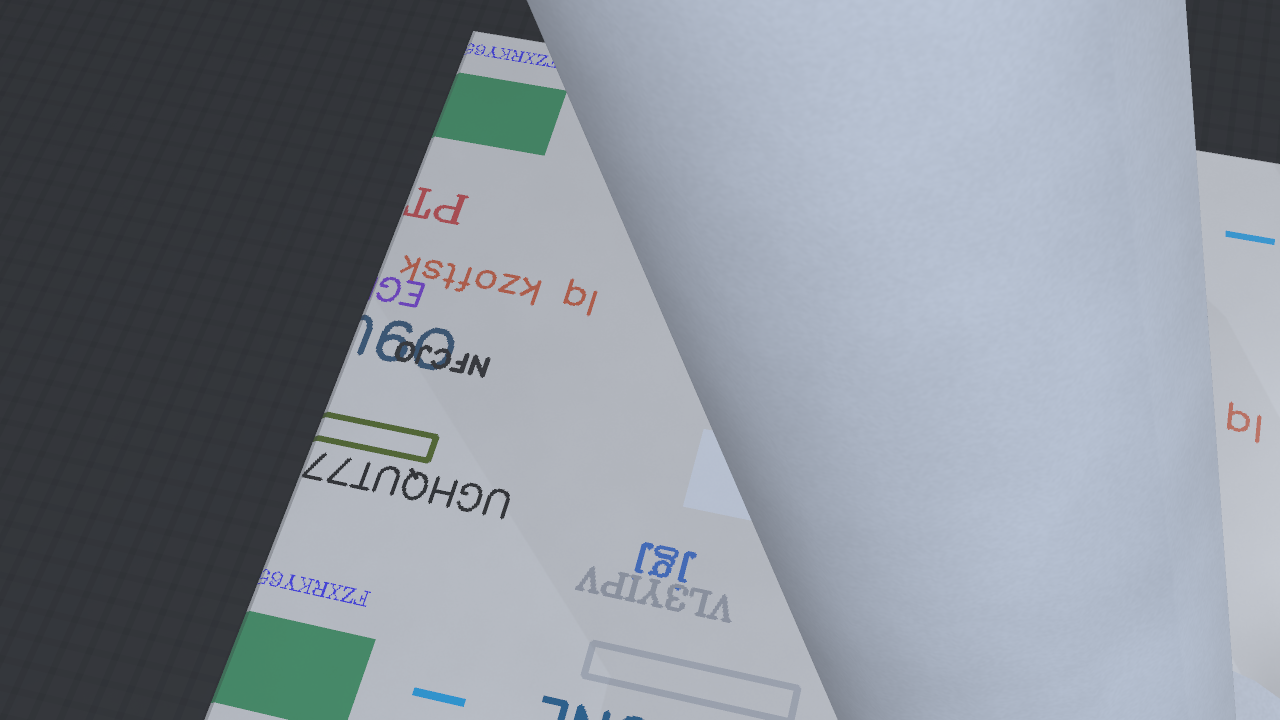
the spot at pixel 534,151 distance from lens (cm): 79.6
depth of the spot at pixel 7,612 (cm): 162.3
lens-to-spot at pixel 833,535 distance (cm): 24.0
